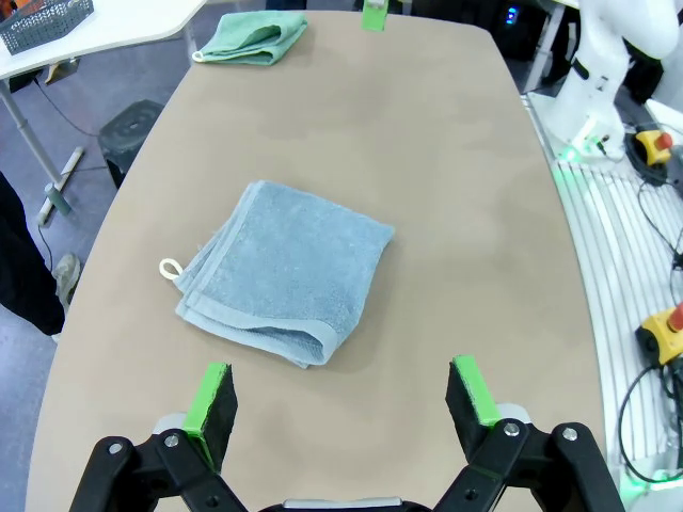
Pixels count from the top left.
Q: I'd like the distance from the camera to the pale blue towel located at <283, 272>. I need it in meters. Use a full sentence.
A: The pale blue towel located at <283, 272> sits 0.394 m from the camera.
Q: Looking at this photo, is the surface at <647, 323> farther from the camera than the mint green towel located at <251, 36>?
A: no
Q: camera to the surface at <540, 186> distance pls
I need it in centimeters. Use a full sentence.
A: The distance between the lens and the surface at <540, 186> is 47.2 cm.
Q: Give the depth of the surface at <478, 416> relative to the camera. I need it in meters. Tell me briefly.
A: The depth of the surface at <478, 416> is 0.097 m.
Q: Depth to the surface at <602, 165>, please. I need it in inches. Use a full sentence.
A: The camera is separated from the surface at <602, 165> by 27.2 in.
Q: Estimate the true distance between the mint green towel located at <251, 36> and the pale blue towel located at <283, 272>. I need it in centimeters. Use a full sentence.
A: The Euclidean distance from the mint green towel located at <251, 36> to the pale blue towel located at <283, 272> measures 48.2 cm.
